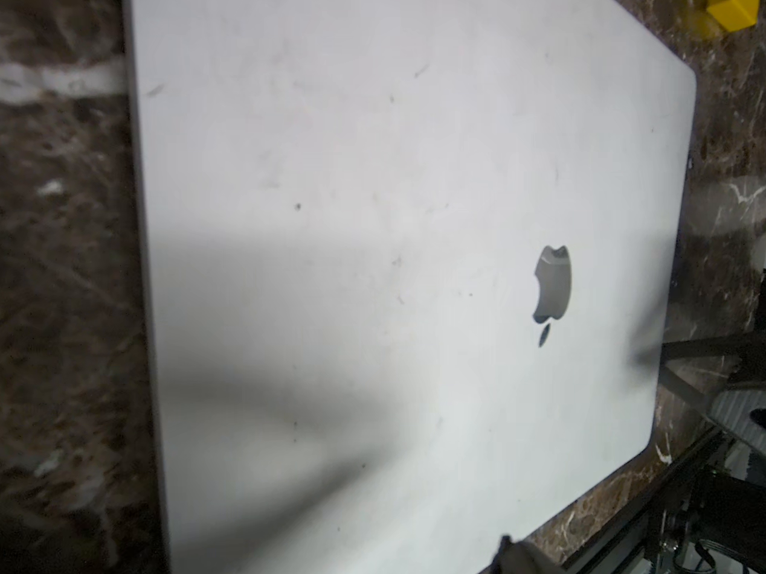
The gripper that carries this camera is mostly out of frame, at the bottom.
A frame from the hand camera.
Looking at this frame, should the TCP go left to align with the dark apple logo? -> no
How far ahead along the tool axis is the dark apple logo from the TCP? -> ~9.6 cm
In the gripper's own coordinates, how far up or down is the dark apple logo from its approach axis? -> 3.3 cm up
